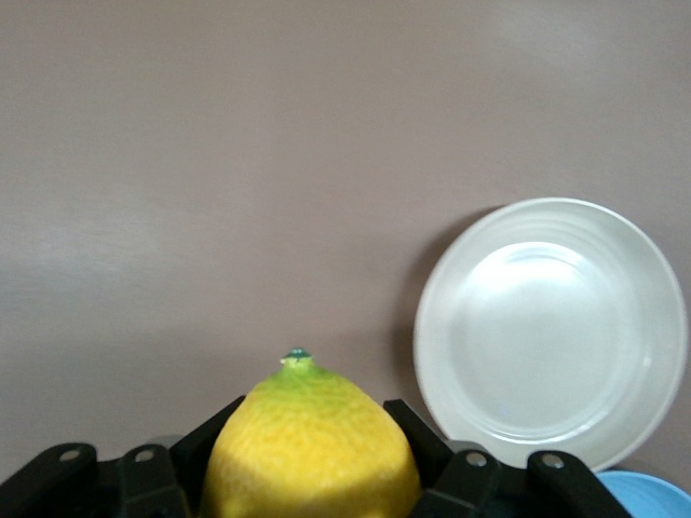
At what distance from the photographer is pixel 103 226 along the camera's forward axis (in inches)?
10.95

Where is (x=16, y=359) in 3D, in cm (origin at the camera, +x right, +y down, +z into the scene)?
(-22.0, 6.4, 27.5)

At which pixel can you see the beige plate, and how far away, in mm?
(552, 332), 304 mm

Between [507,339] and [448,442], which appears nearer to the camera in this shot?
[448,442]

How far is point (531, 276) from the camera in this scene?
0.987 ft

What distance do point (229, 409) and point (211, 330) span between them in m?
0.162

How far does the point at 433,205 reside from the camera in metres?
0.300

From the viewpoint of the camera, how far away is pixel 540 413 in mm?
304

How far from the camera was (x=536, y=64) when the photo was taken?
0.305m

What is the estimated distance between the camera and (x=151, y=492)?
0.091m

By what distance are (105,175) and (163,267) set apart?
0.236ft

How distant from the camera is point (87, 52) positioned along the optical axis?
0.900 ft

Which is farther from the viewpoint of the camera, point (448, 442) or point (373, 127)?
point (373, 127)

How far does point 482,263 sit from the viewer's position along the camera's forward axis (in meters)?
0.293

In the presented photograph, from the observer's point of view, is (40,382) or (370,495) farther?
(40,382)

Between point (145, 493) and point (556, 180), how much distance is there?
0.316 m

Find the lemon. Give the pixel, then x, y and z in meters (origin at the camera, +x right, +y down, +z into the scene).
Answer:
(311,445), at (-0.009, 0.044, 0.101)

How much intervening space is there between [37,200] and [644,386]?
44.3 cm

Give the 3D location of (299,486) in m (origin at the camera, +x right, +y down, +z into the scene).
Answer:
(-0.011, 0.051, 0.095)
